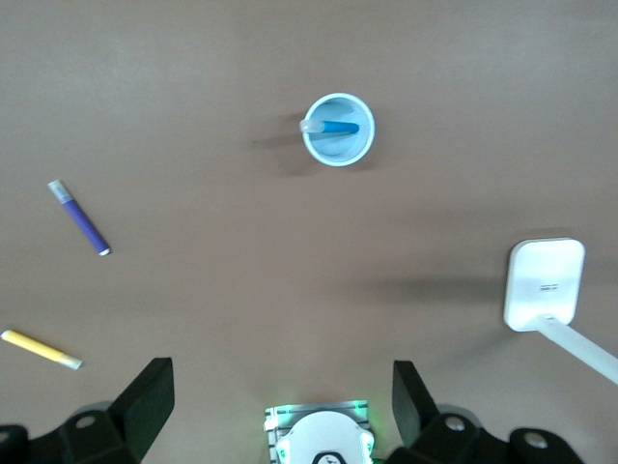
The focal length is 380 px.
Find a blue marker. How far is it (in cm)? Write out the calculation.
Position in the image: (56, 188)
Edges: (53, 181), (106, 253)
Size in pixels = √((106 - 53)² + (253 - 181)²) = 89 px
Actual size ≈ 13.4 cm
Depth = focal length × actual size / size in pixels = 380 × 13.4 / 89 = 57.2 cm
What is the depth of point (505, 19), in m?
0.54
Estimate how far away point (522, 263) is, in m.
0.62
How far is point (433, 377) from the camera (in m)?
0.70
